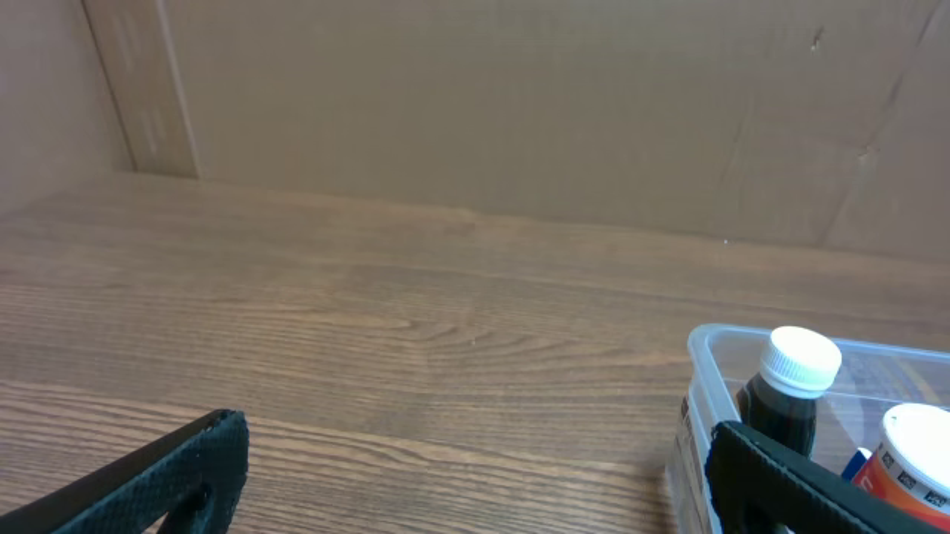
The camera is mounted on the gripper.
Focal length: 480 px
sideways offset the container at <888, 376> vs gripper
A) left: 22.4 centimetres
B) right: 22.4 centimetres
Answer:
B)
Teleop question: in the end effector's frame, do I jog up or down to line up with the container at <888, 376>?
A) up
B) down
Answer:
B)
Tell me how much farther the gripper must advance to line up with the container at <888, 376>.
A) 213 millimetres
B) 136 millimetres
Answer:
B)
